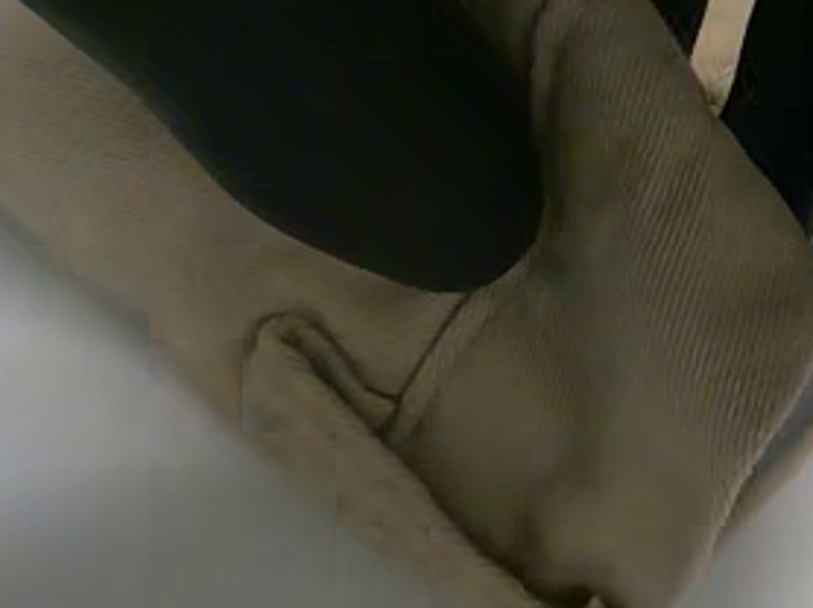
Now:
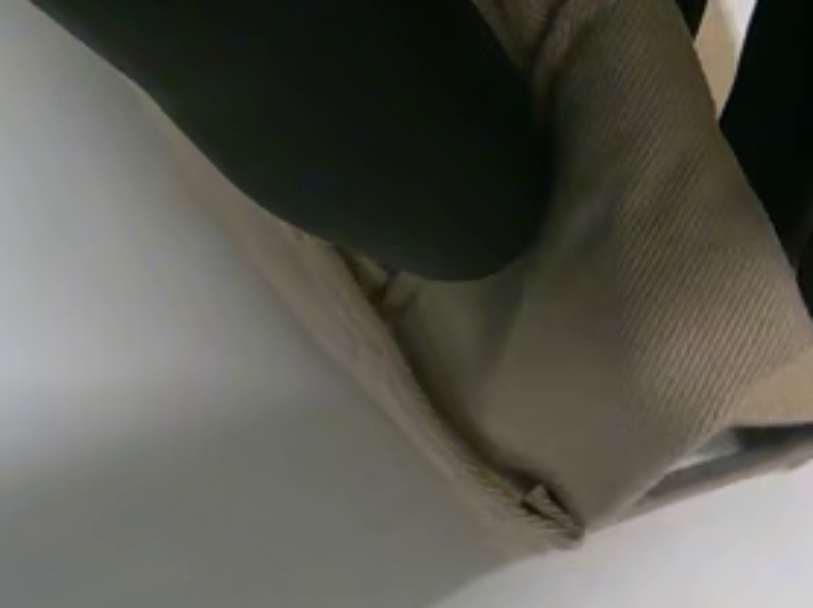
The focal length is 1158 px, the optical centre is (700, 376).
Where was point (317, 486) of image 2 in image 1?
out of view
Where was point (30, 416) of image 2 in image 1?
out of view
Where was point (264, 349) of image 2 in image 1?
[196, 474]
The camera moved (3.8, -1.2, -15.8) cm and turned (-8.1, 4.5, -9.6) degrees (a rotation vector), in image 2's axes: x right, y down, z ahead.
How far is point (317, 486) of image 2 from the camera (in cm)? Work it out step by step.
In image 1: out of view, so can't triangulate
Estimated depth ≈ 29.4 cm
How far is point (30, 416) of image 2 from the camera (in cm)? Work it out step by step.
In image 1: out of view, so can't triangulate
Estimated depth ≈ 25.2 cm
